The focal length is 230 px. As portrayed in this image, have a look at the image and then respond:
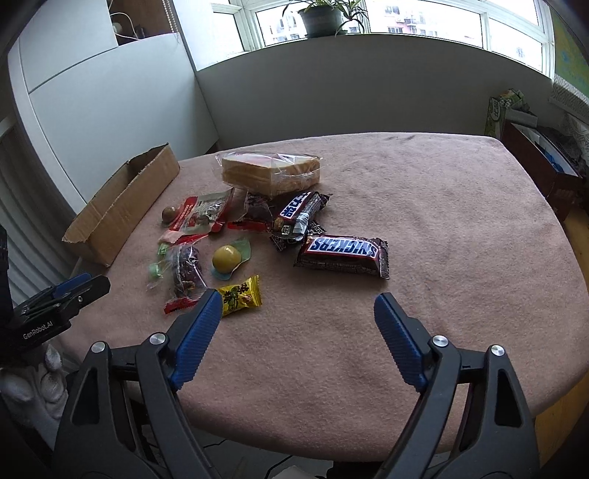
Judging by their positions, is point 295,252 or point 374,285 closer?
point 374,285

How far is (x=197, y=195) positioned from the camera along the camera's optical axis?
329mm

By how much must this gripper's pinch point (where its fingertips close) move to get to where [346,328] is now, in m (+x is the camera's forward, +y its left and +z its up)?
(0.023, -0.036, -0.033)

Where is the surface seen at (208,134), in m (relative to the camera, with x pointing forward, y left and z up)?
(0.806, 0.351, 0.396)

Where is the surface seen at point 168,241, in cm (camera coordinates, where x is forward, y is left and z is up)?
(25.5, 16.1, -1.0)

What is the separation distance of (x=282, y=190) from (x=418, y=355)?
199mm

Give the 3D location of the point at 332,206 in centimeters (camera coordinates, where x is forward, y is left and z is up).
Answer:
(24.7, -4.1, 3.0)

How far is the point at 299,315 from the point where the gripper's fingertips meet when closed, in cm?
4.8

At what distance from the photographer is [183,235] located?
26.2cm

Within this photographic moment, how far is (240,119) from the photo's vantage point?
80.2 cm

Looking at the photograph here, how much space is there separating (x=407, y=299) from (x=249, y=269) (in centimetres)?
14.2

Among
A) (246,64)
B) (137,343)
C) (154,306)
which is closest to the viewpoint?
(137,343)

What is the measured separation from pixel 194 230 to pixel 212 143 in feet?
2.354

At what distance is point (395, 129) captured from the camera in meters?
0.724

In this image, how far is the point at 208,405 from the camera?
0.125 metres

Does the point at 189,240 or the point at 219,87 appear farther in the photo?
the point at 219,87

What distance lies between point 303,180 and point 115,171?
51.4cm

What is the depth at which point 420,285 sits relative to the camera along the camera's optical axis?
0.520 ft

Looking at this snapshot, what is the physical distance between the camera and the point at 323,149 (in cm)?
33.9

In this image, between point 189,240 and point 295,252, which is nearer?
point 295,252

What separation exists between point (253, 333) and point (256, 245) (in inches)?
3.68

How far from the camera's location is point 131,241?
0.289 meters

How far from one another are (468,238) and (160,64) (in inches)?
34.98

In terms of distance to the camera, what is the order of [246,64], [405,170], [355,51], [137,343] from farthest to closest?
[246,64] > [355,51] > [405,170] > [137,343]

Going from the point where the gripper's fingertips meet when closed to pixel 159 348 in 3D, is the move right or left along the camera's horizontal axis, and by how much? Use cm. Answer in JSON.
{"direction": "left", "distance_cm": 4.9}

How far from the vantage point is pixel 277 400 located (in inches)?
4.91

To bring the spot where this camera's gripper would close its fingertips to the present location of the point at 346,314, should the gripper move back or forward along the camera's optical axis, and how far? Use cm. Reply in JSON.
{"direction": "forward", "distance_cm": 3.1}
